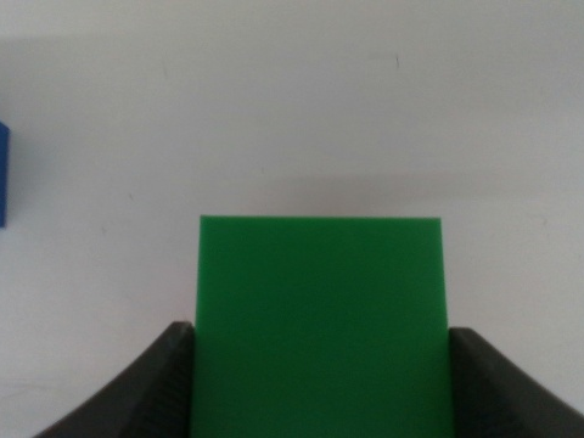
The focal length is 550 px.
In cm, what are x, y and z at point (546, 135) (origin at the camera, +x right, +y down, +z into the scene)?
(12.4, -4.0, 27.2)

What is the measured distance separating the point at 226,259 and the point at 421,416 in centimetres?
5.2

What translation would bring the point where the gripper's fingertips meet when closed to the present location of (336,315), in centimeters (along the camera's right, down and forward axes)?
(0.5, -1.2, 0.0)

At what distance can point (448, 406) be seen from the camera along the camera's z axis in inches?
4.32

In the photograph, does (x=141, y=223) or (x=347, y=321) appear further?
(x=141, y=223)

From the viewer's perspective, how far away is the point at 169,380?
3.79 inches

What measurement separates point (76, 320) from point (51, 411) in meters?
0.039

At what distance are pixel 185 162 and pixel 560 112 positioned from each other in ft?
0.607

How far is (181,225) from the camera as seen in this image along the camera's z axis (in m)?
0.255

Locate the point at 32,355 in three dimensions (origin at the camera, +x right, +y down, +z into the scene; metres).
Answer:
(-0.113, 0.060, 0.237)

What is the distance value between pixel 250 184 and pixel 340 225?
13.9 centimetres

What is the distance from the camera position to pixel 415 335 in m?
0.118

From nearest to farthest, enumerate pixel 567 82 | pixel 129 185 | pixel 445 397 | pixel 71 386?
1. pixel 445 397
2. pixel 71 386
3. pixel 129 185
4. pixel 567 82

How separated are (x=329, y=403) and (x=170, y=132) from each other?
0.185 m

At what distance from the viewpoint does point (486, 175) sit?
265mm

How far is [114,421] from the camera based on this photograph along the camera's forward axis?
0.077m

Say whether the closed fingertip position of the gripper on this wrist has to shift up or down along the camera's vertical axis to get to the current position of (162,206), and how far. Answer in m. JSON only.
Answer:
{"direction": "up", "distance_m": 0.039}

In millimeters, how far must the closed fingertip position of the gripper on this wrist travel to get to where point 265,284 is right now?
21

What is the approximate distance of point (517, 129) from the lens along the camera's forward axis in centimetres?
27.2

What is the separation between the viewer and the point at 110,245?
0.251 meters

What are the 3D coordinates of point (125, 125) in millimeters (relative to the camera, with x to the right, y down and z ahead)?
(-81, -45, 266)

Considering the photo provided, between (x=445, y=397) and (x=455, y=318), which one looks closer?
(x=445, y=397)

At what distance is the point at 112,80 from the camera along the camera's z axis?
272 millimetres

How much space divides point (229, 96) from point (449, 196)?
0.117 metres

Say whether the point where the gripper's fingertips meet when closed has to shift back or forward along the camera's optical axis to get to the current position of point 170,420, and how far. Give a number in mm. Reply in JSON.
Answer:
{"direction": "back", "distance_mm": 21}

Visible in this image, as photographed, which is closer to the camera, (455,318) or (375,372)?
(375,372)

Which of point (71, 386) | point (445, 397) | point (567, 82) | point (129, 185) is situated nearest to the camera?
point (445, 397)
